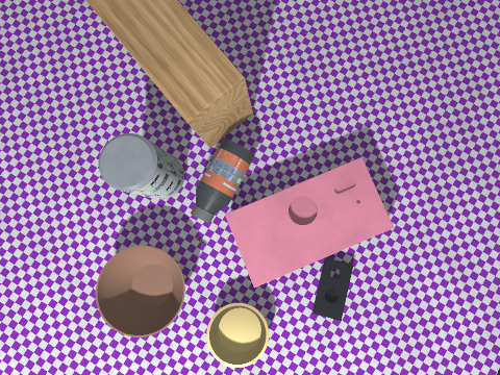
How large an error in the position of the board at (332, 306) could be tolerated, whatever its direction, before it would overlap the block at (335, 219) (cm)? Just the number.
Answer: 0.5
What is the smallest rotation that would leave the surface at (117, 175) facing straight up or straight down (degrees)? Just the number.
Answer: 0
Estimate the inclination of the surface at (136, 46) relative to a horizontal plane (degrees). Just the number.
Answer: 0
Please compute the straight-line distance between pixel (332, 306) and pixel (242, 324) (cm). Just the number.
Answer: 12.6
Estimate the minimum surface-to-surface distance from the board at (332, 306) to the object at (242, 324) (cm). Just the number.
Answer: 6.3
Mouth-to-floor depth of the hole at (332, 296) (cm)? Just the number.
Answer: 0.8
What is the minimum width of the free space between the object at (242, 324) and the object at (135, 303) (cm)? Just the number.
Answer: 4.2
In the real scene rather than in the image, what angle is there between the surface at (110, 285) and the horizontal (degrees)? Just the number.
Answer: 58
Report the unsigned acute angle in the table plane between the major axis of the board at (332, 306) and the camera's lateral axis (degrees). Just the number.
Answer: 75
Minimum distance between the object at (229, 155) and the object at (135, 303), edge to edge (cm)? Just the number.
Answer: 5.8
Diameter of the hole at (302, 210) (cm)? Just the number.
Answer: 3.8
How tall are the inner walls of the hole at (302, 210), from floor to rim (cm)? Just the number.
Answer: 0.9
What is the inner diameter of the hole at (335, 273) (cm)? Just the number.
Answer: 1.5
